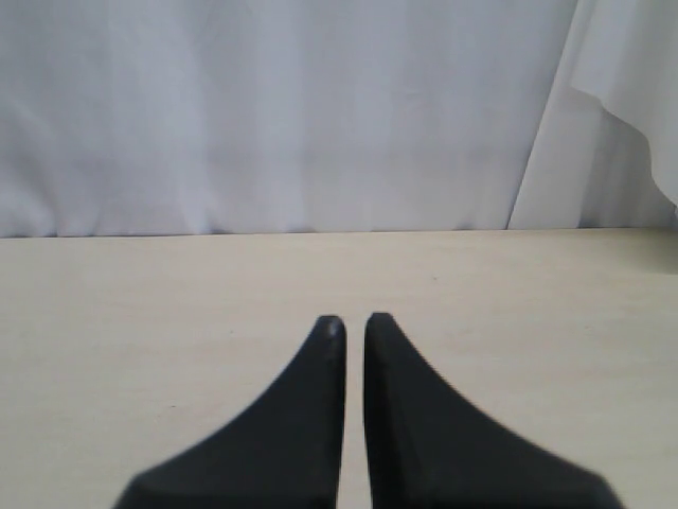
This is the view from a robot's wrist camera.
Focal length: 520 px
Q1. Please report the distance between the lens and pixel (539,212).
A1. It's roughly 0.75 meters from the lens.

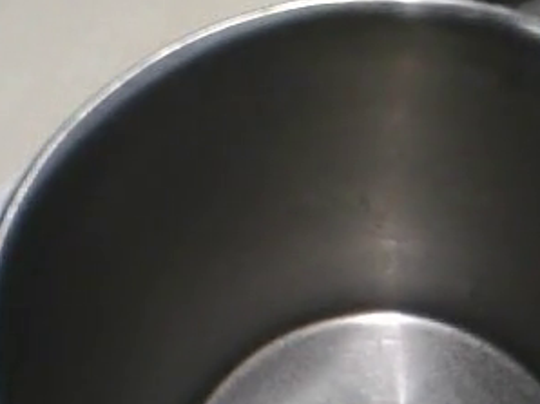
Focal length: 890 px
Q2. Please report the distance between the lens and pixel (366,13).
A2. It's roughly 0.12 meters from the lens.

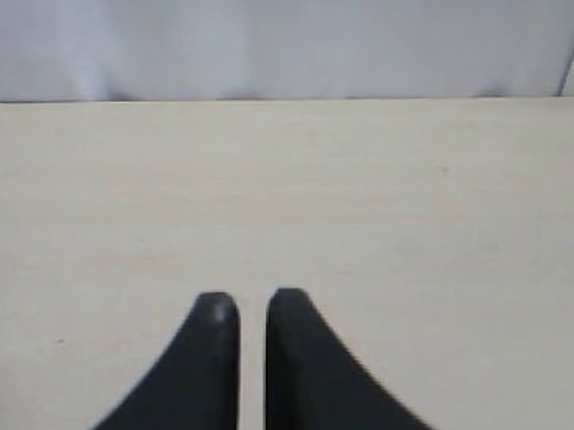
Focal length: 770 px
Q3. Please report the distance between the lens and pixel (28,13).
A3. It's roughly 0.64 meters from the lens.

